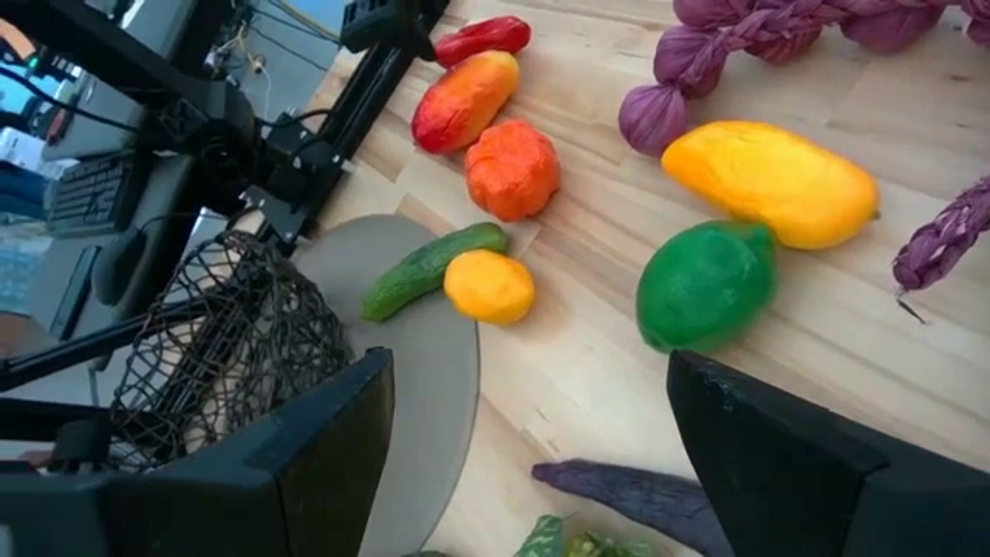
**As pictured, are the gripper fingers to the left or the right of the cucumber at <426, 268>?
A: right
B: left**
A

**From the viewpoint of the camera, is the green fruit at <704, 287> to the right or left of the cucumber at <426, 268>?
A: left
B: right**
B

**Would the fingertips end up beyond the orange tomato at <511, 167> if the gripper moved forward exactly 59 centimetres?
A: No
B: Yes**
B

**Left or right: which way does the green fruit at <704, 287> travel to reach the orange tomato at <511, 167> in this shot?
A: right
B: left**
B

